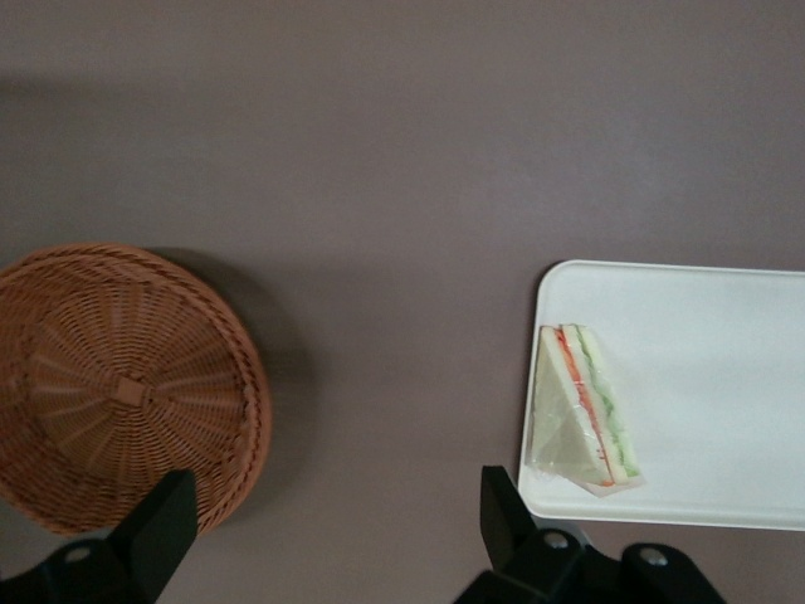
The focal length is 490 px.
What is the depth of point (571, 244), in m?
0.457
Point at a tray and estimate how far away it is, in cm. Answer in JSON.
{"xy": [717, 378], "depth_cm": 47.5}
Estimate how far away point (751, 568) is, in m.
0.511
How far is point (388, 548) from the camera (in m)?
0.518
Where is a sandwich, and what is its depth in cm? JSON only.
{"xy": [582, 413], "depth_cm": 41.5}
